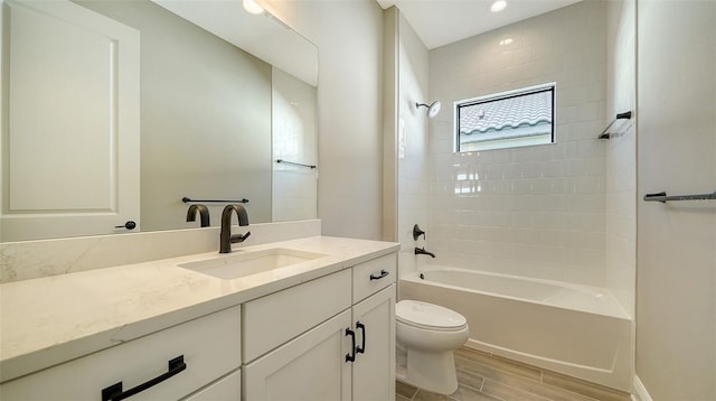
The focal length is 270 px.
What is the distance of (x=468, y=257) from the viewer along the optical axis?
2.70 meters

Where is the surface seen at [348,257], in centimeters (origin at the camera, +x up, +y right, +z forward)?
(-21, -4, 99)

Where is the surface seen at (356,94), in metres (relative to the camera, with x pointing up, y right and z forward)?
(0.78, -0.01, 1.98)

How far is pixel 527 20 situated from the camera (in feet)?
7.96

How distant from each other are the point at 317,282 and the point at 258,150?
2.63 feet

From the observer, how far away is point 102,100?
84 centimetres

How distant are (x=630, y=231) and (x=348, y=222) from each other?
5.73 ft

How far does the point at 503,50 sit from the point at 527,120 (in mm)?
693

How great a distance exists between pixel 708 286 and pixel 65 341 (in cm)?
172

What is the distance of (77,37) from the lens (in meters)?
0.81

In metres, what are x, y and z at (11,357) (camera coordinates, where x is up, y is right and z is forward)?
(-0.20, -0.44, 0.34)

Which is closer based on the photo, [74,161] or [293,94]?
[74,161]

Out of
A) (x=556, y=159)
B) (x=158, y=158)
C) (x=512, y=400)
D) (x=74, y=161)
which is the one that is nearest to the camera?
(x=74, y=161)

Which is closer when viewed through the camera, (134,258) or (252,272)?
(134,258)

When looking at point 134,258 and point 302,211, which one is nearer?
point 134,258

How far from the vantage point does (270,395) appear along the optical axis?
69 cm

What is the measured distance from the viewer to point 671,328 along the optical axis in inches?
45.1

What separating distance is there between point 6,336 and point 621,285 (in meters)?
2.70

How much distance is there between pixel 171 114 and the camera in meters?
1.01

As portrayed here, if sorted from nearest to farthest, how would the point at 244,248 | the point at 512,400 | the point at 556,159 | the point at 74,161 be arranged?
1. the point at 74,161
2. the point at 244,248
3. the point at 512,400
4. the point at 556,159

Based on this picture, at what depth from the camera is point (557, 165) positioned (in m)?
2.33

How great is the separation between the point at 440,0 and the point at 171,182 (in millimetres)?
2362

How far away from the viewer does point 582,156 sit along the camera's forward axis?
2.25 metres
